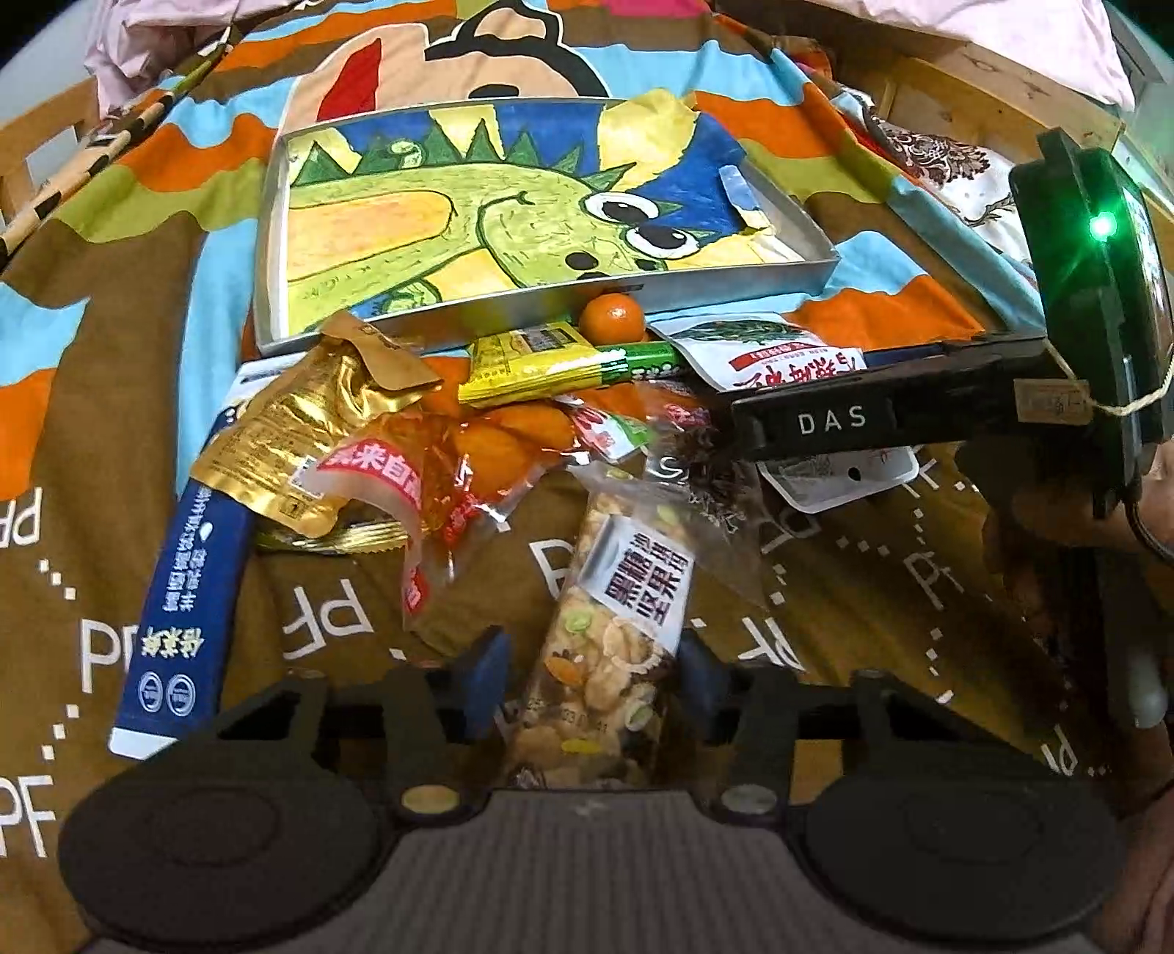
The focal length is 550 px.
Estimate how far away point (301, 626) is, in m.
0.153
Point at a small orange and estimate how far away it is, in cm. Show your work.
Pixel: (611, 318)
Opposite edges: (577, 322), (644, 315)
Span in the image = √((644 - 577)² + (322 - 315)²) = 67 px
Physical span ≈ 3.4 cm
Depth = focal length × physical span / span in the image = 550 × 3.4 / 67 = 27.9 cm
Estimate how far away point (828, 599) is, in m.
0.189
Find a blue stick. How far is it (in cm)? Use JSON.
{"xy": [188, 610], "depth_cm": 12.9}
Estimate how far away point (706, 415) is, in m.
0.225
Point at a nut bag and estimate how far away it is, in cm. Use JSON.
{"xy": [613, 646], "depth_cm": 13.7}
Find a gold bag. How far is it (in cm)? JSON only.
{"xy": [294, 434], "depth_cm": 17.1}
